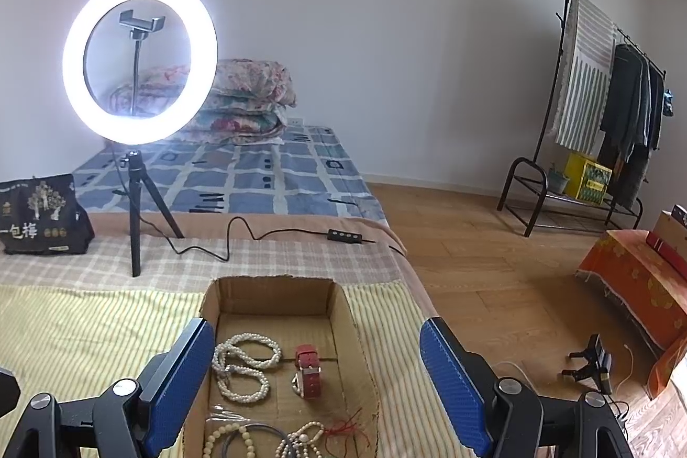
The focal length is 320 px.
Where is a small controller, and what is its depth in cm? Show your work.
Pixel: (345, 237)
Edges: (326, 234), (363, 240)
Size in the image = √((363 − 326)² + (240 − 234)²) = 37 px
True size ≈ 7.3 cm
Depth = focal length × true size ÷ size in the image = 320 × 7.3 ÷ 37 = 63.1 cm
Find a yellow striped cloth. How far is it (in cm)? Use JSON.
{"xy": [62, 333], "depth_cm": 33.8}
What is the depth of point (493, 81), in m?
1.567
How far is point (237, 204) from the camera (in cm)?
75.6
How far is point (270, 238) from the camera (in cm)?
61.6
